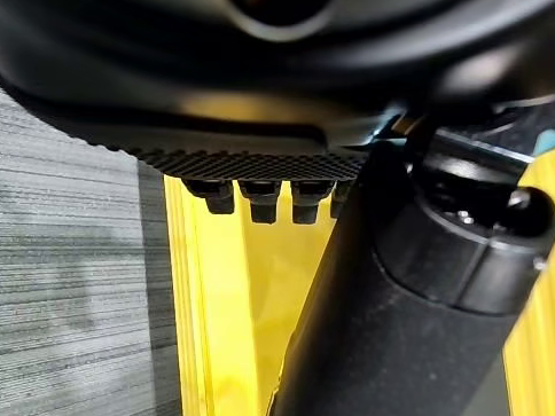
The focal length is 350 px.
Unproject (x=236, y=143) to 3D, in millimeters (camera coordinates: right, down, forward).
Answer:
(-9, -13, 76)

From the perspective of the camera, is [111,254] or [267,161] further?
[111,254]

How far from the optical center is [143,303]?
1.951 feet

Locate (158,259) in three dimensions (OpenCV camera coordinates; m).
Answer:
(-0.212, 0.094, 0.627)

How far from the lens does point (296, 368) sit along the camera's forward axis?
8.7 cm

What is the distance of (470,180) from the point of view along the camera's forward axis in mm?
64

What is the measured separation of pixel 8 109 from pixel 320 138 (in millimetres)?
623

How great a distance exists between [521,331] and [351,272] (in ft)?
0.665

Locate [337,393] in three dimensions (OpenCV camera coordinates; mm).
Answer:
(14, 44, 78)

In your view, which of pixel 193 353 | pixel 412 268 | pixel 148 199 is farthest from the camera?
pixel 148 199

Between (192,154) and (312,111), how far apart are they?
34 mm

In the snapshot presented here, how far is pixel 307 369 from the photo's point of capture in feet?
0.272

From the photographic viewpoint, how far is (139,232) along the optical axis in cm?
61.6

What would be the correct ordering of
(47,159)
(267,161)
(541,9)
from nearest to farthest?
(541,9) → (267,161) → (47,159)

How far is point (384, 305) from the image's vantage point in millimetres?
69

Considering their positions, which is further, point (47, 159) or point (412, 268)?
point (47, 159)

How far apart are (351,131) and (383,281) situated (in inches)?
1.20

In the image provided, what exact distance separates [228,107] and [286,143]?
1.6 centimetres

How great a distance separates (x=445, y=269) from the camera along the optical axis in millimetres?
63

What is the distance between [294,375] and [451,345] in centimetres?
4.0

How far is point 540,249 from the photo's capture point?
0.062 meters

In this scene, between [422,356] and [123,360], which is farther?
[123,360]

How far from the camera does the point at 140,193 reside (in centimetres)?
63.2
